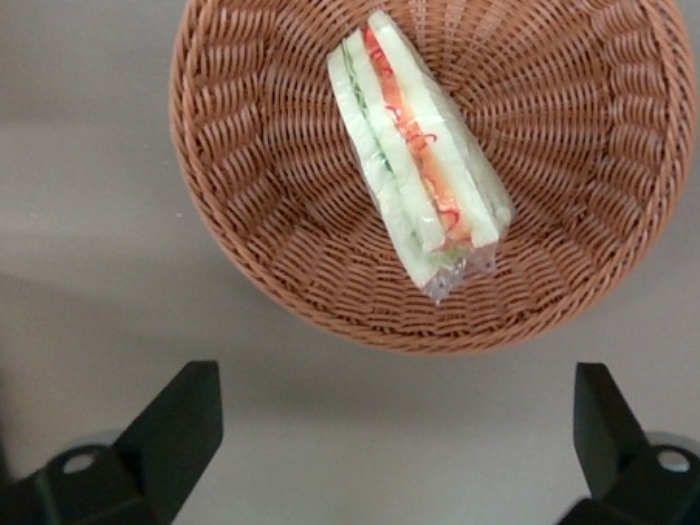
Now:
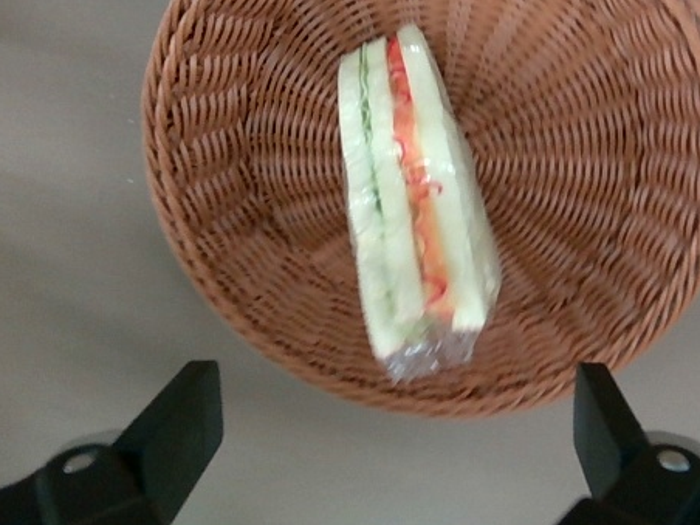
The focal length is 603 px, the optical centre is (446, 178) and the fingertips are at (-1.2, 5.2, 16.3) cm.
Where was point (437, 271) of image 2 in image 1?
[448, 203]
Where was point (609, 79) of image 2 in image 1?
[560, 11]
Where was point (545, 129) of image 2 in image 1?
[517, 70]
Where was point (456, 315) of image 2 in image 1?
[473, 233]
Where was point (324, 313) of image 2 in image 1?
[373, 284]
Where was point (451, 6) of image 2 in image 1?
out of view
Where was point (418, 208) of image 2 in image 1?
[421, 158]
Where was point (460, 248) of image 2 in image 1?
[463, 180]
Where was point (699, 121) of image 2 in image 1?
[644, 26]
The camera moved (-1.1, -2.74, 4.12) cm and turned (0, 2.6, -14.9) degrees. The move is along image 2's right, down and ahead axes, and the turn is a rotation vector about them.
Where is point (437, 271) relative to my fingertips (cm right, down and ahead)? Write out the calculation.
Same point in image 1: (448, 203)
Lens distortion: small
Corrected for the turn = (448, 203) rotated by (0, -2.6, 14.9) degrees = (414, 199)
Parallax in y = 199 − 271 = -72 px
Pixels from centre = 199 − 178 = 21 px
Depth = (focal length × move down − pixels from centre × move ahead) ÷ parallax = (603 × (-2.74) − 21 × 4.12) ÷ (-72) = (-1652.22 − 86.52) ÷ (-72) = -1738.74 ÷ (-72) = 24.1 cm
Right of the camera = (x − centre x) × depth ÷ focal length = (437 − 446) × 24.1 ÷ 603 = -0.4 cm
Down from the camera = (y − centre y) × depth ÷ focal length = (271 − 178) × 24.1 ÷ 603 = 3.7 cm
From the fingertips = (right, down, depth) − fingertips = (-0.4, 3.7, 24.1) − (-1.2, 5.2, 16.3) = (0.8, -1.5, 7.8) cm
Between the fingers? no
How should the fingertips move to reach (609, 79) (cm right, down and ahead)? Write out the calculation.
Same point in image 1: (560, 11)
Lens distortion: small
Corrected for the turn = (560, 11) rotated by (0, -2.6, 14.9) degrees = (571, 44)
Parallax in x = 571 − 609 = -38 px
Pixels from centre = 571 − 446 = 125 px
Depth = (focal length × move right − pixels from centre × move ahead) ÷ parallax = (603 × (-1.1) − 125 × 4.12) ÷ (-38) = (-663.3 − 515) ÷ (-38) = -1178.3 ÷ (-38) = 31.0 cm
Right of the camera = (x − centre x) × depth ÷ focal length = (609 − 446) × 31.0 ÷ 603 = 8.4 cm
Down from the camera = (y − centre y) × depth ÷ focal length = (79 − 178) × 31.0 ÷ 603 = -5.1 cm
From the fingertips = (right, down, depth) − fingertips = (8.4, -5.1, 31.0) − (-1.2, 5.2, 16.3) = (9.6, -10.3, 14.7) cm
Between the fingers? no
